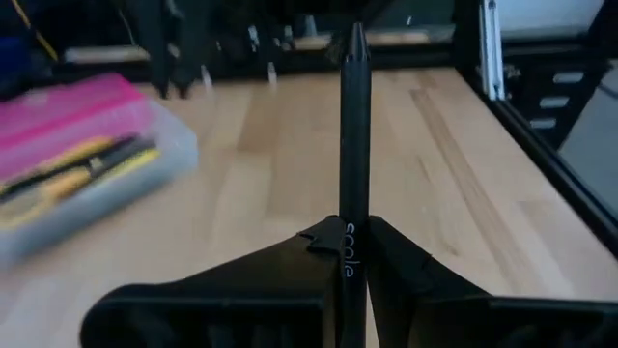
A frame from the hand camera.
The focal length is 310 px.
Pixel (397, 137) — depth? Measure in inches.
15.0 in.
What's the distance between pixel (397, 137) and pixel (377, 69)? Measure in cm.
18.9 cm.
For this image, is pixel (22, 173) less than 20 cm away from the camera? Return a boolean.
False
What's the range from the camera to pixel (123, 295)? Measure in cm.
3.4 cm.
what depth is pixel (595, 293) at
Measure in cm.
22.6 cm.
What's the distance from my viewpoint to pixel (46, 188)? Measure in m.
0.328 m.
